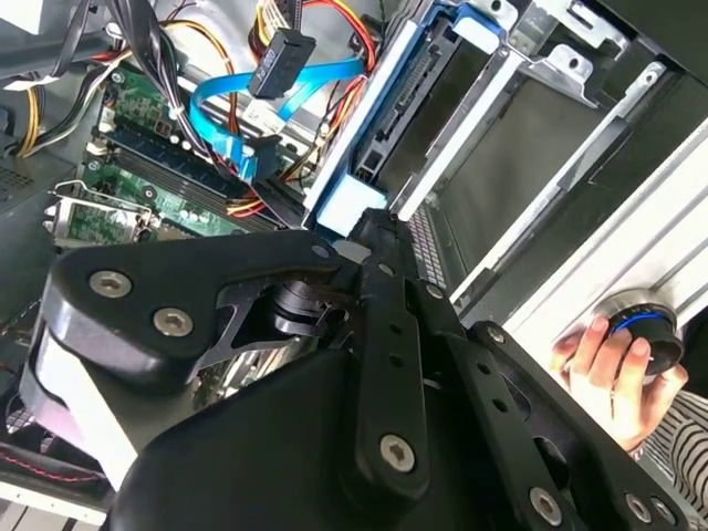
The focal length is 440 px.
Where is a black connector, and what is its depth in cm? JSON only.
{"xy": [289, 52], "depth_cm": 13.8}
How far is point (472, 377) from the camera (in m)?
0.088
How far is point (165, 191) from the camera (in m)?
0.340
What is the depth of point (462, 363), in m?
0.092
